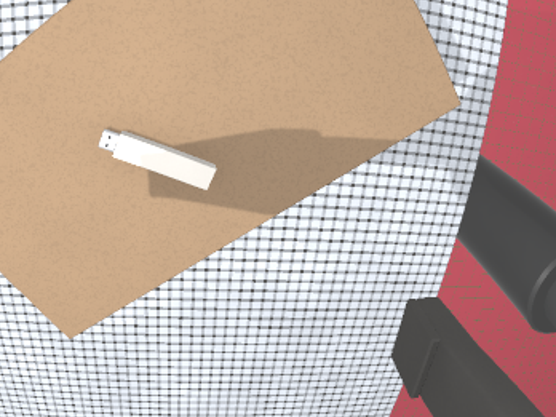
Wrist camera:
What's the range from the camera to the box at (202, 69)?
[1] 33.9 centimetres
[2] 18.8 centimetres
2
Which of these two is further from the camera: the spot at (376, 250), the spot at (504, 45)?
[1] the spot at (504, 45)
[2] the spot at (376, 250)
1
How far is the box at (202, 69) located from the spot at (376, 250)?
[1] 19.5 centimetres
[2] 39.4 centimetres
1
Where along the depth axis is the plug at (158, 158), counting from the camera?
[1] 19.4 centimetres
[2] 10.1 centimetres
1
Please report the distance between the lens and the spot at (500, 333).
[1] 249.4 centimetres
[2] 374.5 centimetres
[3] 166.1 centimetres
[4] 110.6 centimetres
3
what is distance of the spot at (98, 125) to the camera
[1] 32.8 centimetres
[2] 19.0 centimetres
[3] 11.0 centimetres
2
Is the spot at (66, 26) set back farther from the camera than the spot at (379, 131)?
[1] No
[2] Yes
1
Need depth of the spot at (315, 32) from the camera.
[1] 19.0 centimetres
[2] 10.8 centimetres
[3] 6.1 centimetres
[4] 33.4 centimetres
1
